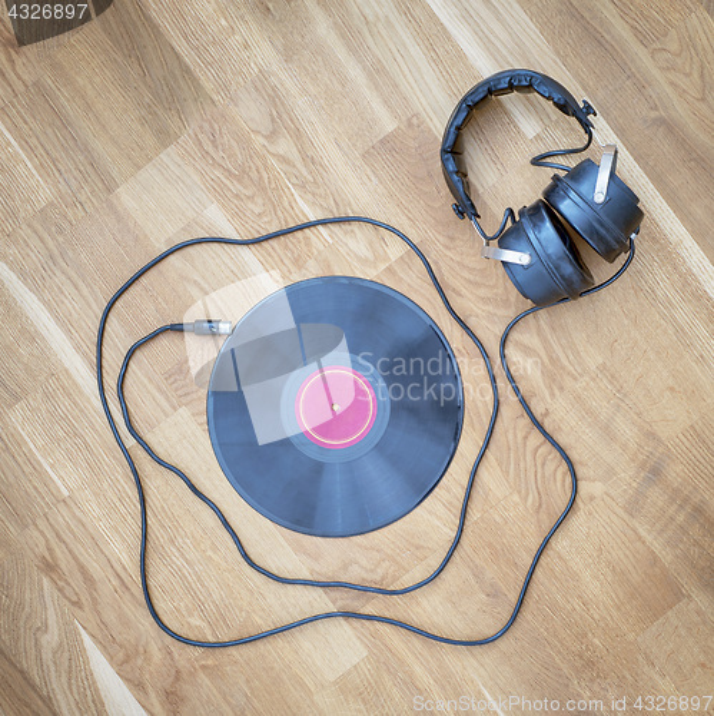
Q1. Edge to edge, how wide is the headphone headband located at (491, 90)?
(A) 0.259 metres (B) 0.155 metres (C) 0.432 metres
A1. B

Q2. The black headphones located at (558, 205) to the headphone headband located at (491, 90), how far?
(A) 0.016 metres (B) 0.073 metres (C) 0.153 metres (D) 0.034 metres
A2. C

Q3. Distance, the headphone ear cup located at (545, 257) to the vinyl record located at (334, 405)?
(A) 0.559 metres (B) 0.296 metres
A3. B

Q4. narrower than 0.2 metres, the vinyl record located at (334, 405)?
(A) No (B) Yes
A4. A

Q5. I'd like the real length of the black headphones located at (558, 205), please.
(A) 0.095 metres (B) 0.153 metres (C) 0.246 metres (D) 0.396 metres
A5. C

